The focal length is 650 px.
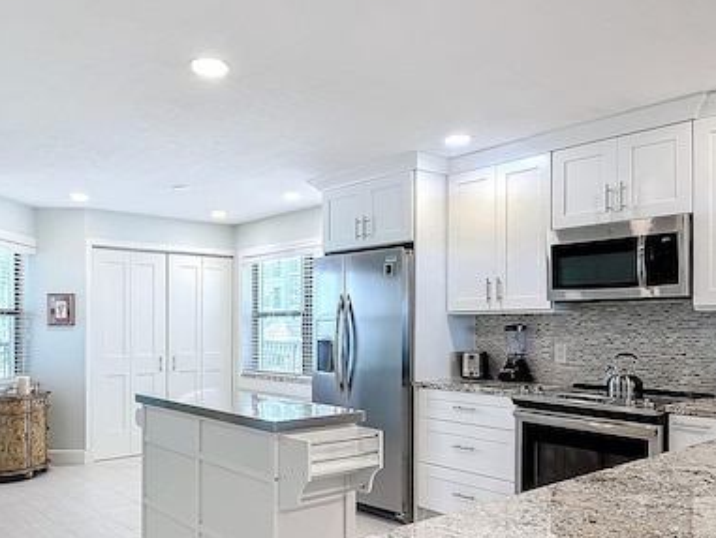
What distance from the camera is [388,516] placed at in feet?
14.4

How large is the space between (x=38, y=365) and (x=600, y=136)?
5.25 m

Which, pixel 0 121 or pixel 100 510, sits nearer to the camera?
pixel 0 121

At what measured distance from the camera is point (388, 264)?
4.46m

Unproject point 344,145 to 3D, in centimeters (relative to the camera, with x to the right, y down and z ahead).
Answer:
(-9, -76, 419)

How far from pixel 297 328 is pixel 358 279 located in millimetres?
2138

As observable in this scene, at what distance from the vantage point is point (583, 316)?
4209 millimetres

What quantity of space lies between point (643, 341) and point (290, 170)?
2629 millimetres

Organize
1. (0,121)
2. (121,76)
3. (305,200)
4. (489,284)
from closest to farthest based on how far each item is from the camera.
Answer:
(121,76) → (0,121) → (489,284) → (305,200)

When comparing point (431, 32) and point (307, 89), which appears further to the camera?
point (307, 89)

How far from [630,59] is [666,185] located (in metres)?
0.88

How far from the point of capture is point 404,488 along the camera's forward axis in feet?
14.0

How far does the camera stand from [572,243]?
3864 mm

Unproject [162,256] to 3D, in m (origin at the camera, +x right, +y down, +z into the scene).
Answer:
(-2.08, -0.12, 6.83)

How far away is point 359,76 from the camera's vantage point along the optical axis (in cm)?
305

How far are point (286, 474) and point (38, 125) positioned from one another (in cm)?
256

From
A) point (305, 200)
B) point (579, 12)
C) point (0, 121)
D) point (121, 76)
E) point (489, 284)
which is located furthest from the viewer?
point (305, 200)

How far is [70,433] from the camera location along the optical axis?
6.01m

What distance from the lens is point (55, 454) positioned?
19.5ft

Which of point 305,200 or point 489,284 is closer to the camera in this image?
point 489,284

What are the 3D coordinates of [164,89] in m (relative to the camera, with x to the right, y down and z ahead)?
(-0.93, -0.85, 3.16)

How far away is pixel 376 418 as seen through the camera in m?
4.43

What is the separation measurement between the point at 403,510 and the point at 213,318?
3645 millimetres
